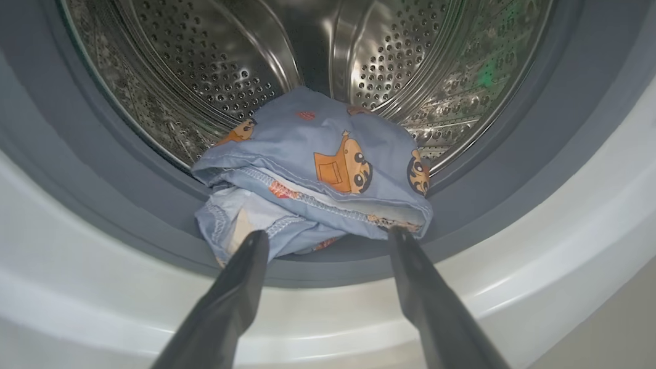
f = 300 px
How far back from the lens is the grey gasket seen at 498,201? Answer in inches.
8.1 in
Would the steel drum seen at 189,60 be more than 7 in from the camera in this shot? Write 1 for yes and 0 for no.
1
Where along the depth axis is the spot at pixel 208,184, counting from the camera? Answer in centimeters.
22.6 cm
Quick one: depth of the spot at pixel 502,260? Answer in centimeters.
24.6 cm
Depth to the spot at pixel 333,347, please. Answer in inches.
10.2 in
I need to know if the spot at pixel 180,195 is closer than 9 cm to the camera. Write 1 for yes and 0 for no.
0
